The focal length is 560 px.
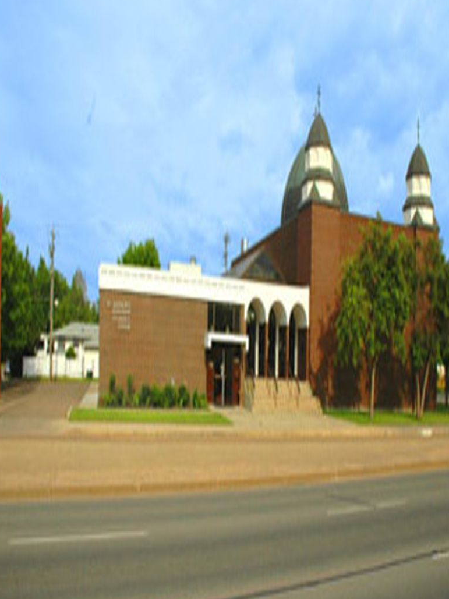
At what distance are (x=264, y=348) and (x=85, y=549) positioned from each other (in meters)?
26.1

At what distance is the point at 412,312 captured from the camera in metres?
30.2

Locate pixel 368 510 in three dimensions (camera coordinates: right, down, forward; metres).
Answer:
(2.55, 3.72, 9.81)

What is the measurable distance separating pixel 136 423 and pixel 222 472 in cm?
829

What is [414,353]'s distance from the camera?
31.3m

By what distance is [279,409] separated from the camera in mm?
29270

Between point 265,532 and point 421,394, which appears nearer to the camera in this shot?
point 265,532

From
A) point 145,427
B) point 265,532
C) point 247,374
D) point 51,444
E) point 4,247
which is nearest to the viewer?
point 265,532

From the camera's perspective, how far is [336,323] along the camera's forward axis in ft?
98.0

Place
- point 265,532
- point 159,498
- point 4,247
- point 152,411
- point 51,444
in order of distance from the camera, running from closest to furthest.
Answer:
point 265,532 → point 159,498 → point 51,444 → point 152,411 → point 4,247

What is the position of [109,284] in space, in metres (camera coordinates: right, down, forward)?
(-5.48, -0.72, 26.46)

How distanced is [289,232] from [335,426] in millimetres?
15365

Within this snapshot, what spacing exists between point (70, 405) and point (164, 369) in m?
4.67

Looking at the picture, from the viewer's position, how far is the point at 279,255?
123ft

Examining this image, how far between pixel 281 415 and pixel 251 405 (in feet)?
5.80

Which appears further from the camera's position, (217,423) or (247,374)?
(247,374)

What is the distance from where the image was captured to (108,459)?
45.4 feet

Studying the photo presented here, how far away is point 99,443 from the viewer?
1652 centimetres

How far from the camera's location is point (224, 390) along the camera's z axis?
29.2 metres

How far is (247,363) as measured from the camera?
107ft

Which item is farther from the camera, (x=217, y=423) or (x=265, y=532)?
(x=217, y=423)

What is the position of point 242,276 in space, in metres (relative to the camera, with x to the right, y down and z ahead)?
(1.14, -1.43, 35.09)

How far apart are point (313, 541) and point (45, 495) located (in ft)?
17.3
